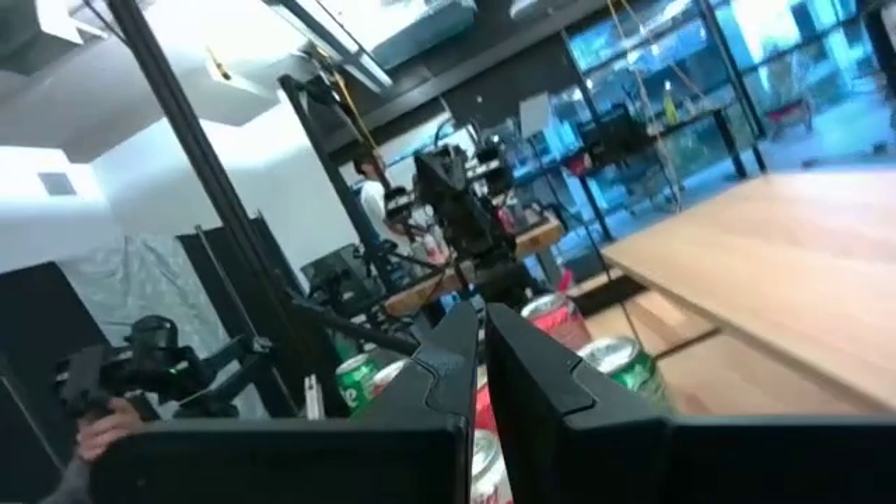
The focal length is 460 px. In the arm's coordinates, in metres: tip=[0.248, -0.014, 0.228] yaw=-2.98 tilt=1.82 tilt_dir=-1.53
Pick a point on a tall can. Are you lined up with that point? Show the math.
Tall can: at (552, 312)
Spot straight below the gripper: below the picture
Offset right in the picture ≈ 0.056 m
Offset up in the picture ≈ 0.372 m
Picture right, in the arm's axes = (cos(yaw), sin(yaw)) = (cos(-2.98), sin(-2.98)) = (-0.987, -0.161)
Picture up, in the arm's axes = (-sin(yaw), cos(yaw)) = (0.161, -0.987)
Move = offset right × picture right + offset up × picture up = 0.056 × (-0.987, -0.161) + 0.372 × (0.161, -0.987) = (0.005, -0.376) m
New position = tip + move = (0.248, -0.014) + (0.005, -0.376) = (0.253, -0.390) m
Length of the move = √(0.005² + (-0.376)²) = 0.376 m
Lined up (within 0.02 m)? 0.376 ≥ 0.02, so no
